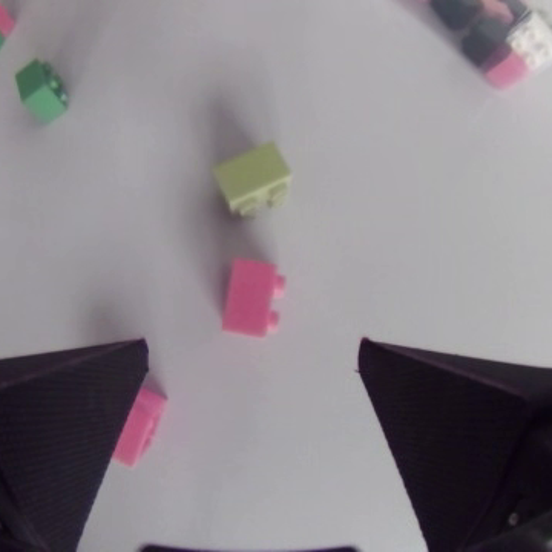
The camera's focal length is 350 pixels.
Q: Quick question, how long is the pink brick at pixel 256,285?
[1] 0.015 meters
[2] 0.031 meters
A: [2]
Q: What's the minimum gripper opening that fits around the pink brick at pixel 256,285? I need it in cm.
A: 1.9 centimeters
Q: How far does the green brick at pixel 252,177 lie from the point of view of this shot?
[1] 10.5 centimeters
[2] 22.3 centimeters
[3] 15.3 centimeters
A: [3]
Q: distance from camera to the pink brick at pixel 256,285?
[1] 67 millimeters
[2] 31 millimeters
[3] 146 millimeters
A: [3]
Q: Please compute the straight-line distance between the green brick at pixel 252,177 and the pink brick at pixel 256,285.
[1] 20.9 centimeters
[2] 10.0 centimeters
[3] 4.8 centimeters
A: [3]
